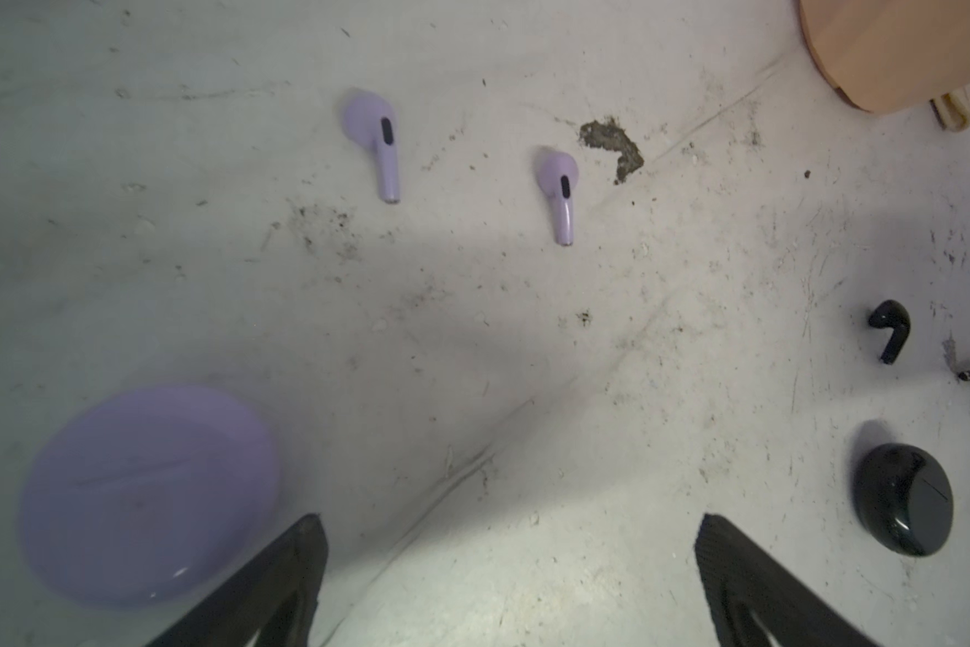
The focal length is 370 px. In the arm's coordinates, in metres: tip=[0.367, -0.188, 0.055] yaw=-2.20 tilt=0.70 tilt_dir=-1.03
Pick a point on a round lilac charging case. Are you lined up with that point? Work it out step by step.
Round lilac charging case: pixel (149, 493)
Where the gripper would land if lowered vertically: (478, 501)
Error right in the picture ~ -0.083 m
Error up in the picture ~ 0.014 m
Picture right, in the arm's axes = (cos(yaw), sin(yaw)) = (cos(-2.20), sin(-2.20)) = (-0.589, -0.808)
Picture up, in the arm's axes = (-sin(yaw), cos(yaw)) = (0.808, -0.589)
Move = error right * picture right + error up * picture up = -0.083 * (-0.589, -0.808) + 0.014 * (0.808, -0.589) = (0.060, 0.059) m
New position = tip + move = (0.367, -0.188) + (0.060, 0.059) = (0.427, -0.129) m
Distance to move = sqrt(0.060**2 + 0.059**2) = 0.084 m
Lined up (within 0.02 m)? 0.084 >= 0.02, so no
